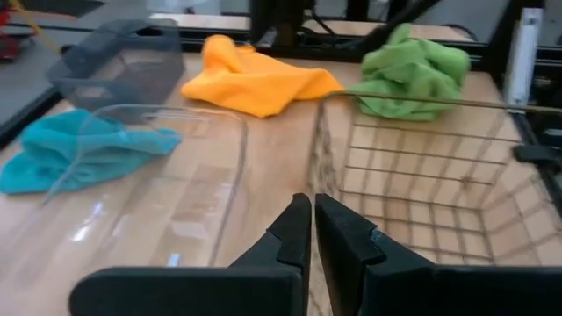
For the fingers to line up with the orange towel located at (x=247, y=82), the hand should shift 65 mm left.
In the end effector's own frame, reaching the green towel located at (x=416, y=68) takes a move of 161 mm right, 43 mm up and 290 mm forward.
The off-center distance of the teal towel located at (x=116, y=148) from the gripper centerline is 218 mm left.
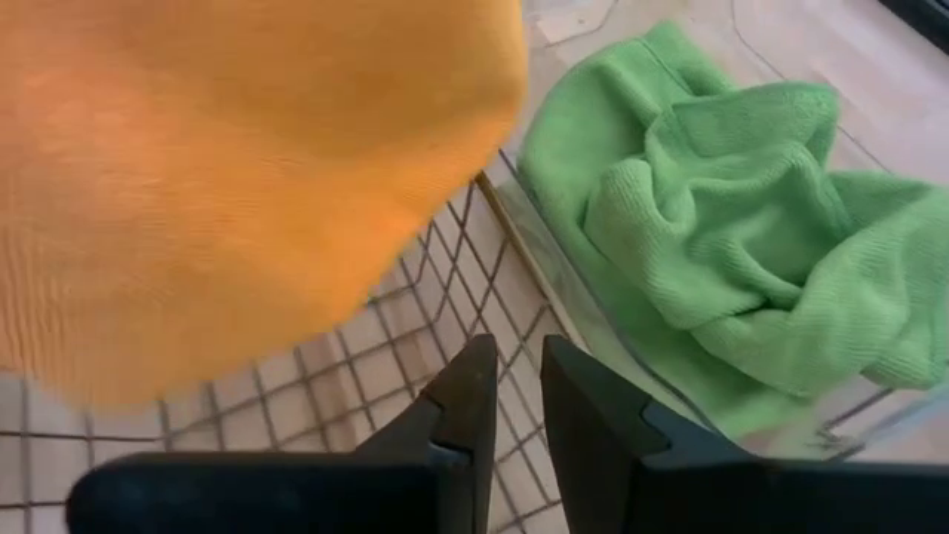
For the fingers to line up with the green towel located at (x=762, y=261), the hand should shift 118 mm right.
